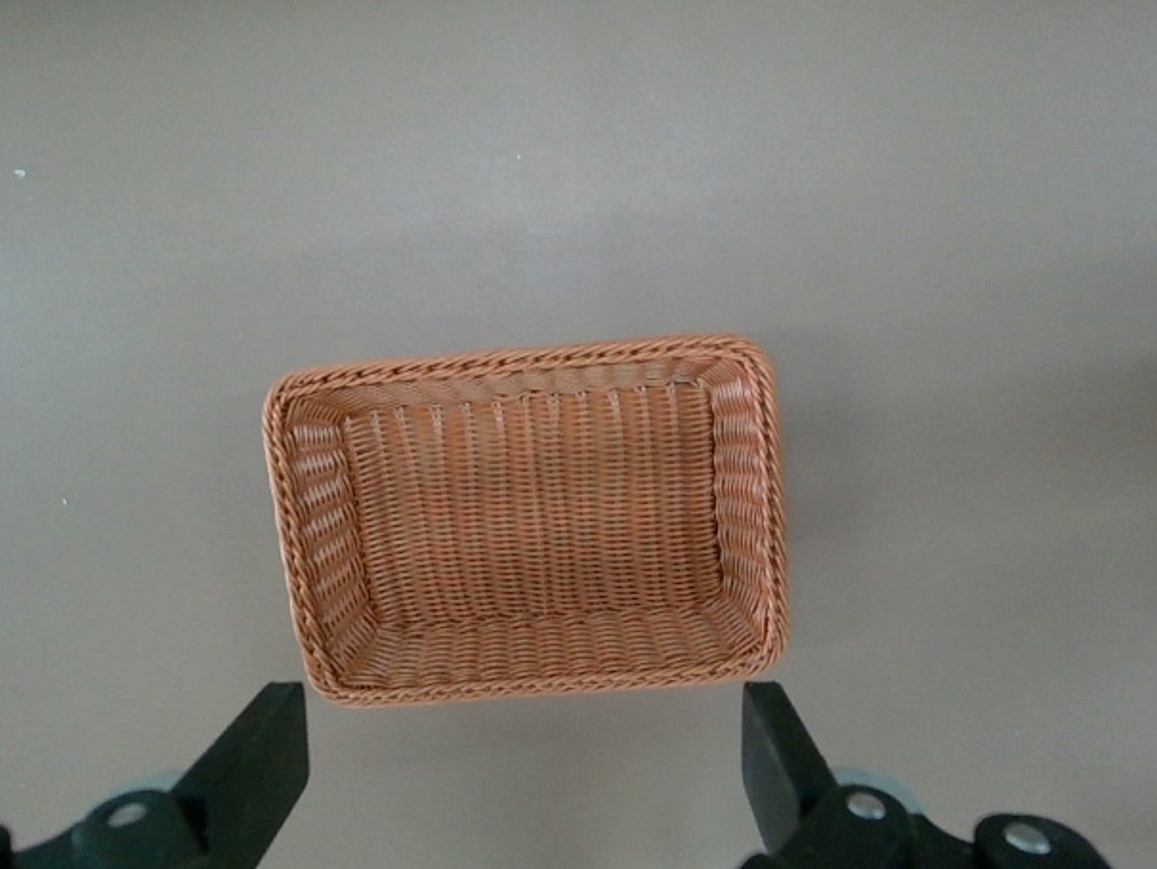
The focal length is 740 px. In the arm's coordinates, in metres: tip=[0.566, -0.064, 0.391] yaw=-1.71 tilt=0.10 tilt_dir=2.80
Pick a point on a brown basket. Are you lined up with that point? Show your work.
Brown basket: at (552, 520)
Where the gripper would land: (569, 406)
Gap right in the picture ≈ -0.014 m
Gap up in the picture ≈ -0.087 m
Picture right, in the arm's axes = (cos(yaw), sin(yaw)) = (cos(-1.71), sin(-1.71)) = (-0.139, -0.990)
Picture up, in the arm's axes = (-sin(yaw), cos(yaw)) = (0.990, -0.139)
Move = gap right * picture right + gap up * picture up = -0.014 * (-0.139, -0.990) + (-0.087) * (0.990, -0.139) = (-0.084, 0.026) m
New position = tip + move = (0.566, -0.064) + (-0.084, 0.026) = (0.482, -0.038) m
Distance to move = sqrt((-0.084)^2 + 0.026^2) = 0.088 m
Lined up (within 0.02 m)? 0.088 >= 0.02, so no
